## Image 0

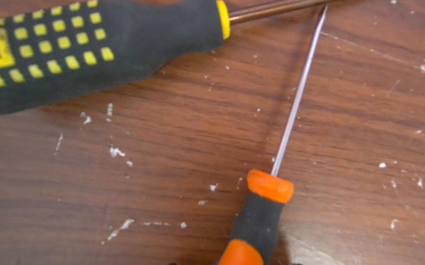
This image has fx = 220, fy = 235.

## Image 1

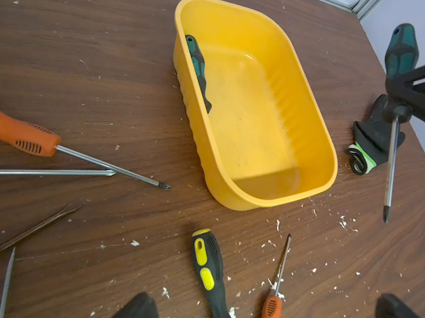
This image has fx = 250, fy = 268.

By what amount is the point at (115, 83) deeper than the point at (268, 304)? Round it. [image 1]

The point at (115, 83) is 0.05 meters farther back.

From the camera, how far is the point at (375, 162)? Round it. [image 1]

0.40 meters from the camera.

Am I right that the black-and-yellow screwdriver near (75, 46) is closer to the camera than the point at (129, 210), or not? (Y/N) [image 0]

Y

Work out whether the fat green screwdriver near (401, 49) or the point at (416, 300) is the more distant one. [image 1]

I think the point at (416, 300).

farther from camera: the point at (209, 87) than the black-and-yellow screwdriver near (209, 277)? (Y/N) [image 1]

Y

